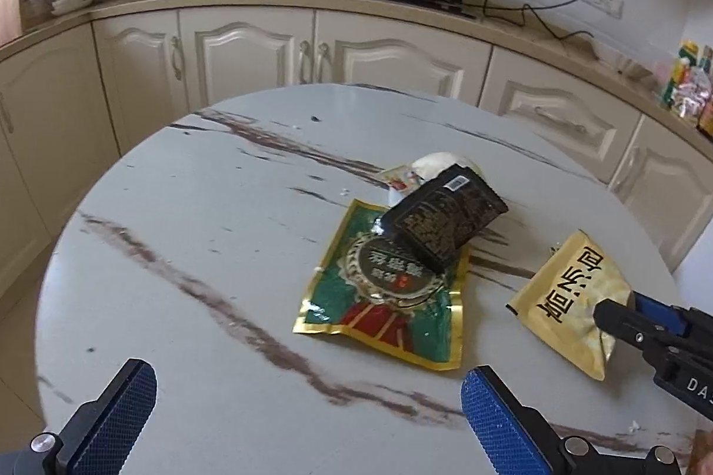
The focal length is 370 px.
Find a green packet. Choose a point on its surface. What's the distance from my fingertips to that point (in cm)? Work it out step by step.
Where the fingertips would meet: at (307, 356), depth ≈ 13.1 cm
Green packet: at (372, 294), depth ≈ 20.6 cm
Forward = object depth − fingertip depth = 20.6 − 13.1 = 7.5 cm
Right of the fingertips ≈ 3.7 cm
Down from the fingertips ≈ -1.5 cm
Total distance = √(forward² + right² + down²) = √(7.5² + 3.7² + (-1.5)²) = 8.5 cm
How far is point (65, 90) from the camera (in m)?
0.933
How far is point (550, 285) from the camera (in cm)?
19.9
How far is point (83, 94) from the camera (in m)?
1.013
